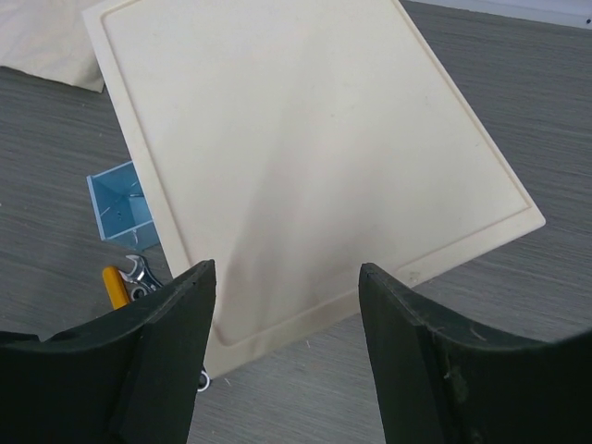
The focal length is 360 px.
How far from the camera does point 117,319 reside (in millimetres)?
87

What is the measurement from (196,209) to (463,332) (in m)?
0.14

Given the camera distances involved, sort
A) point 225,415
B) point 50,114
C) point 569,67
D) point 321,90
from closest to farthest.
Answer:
point 321,90
point 225,415
point 569,67
point 50,114

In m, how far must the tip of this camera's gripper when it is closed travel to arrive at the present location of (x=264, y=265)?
0.02

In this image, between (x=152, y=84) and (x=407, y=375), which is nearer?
(x=407, y=375)

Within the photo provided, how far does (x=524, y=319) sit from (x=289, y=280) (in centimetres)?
32.9

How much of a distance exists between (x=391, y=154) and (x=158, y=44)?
0.493 ft

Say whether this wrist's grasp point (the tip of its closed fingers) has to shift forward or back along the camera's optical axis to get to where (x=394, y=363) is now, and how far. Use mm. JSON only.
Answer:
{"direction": "back", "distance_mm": 51}

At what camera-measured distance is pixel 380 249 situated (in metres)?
0.17

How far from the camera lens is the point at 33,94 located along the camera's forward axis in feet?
1.65

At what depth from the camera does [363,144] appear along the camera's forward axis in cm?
18.4

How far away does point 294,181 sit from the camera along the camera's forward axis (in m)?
0.18

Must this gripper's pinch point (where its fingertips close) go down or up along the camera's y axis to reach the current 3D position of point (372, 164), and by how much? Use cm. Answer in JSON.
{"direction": "up", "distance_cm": 4.9}

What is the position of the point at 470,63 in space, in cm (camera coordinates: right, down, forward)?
(22.5, -20.4, 45.1)

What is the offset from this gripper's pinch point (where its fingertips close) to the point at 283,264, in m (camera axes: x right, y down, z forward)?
(-0.001, 0.000, 0.021)

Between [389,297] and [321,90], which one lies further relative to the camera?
[321,90]

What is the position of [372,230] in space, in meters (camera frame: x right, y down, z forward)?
(0.038, 0.002, 0.171)

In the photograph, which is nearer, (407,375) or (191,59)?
(407,375)

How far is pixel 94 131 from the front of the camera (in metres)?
0.48

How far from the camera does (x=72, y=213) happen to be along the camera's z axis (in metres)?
0.45

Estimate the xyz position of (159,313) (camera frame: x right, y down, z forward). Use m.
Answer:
(-0.033, 0.022, 0.091)

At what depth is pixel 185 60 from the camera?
0.21 m

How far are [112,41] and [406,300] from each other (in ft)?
0.73

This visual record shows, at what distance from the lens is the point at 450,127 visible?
0.18 metres

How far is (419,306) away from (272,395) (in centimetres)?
33.1

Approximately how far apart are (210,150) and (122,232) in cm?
22.1

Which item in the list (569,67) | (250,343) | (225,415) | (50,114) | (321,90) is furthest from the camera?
(50,114)
